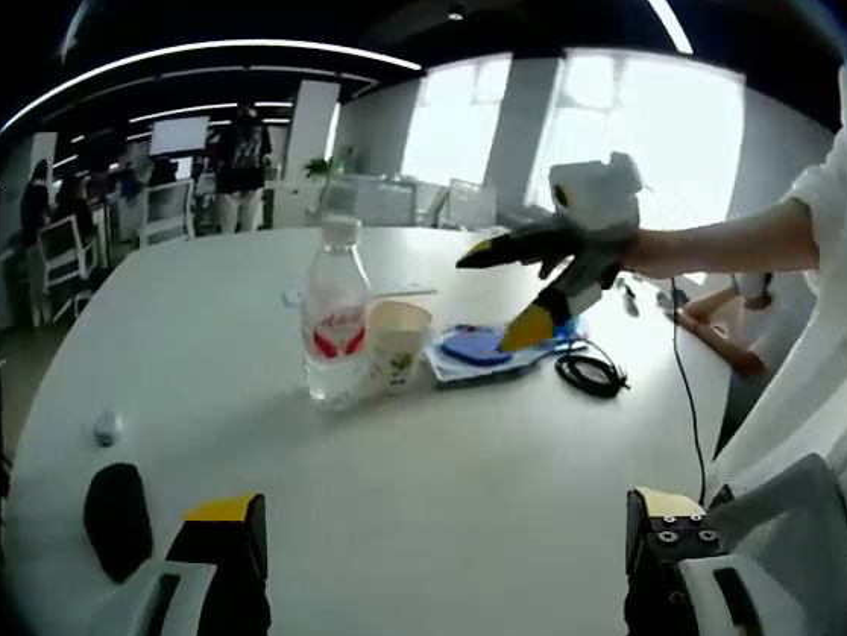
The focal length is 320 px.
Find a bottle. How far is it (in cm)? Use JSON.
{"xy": [337, 289], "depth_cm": 23.9}
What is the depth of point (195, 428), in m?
0.235
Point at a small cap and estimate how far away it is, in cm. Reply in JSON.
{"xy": [340, 229], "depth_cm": 22.2}
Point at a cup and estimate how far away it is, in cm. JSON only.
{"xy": [392, 374], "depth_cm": 32.8}
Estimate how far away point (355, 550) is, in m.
0.190
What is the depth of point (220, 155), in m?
1.726
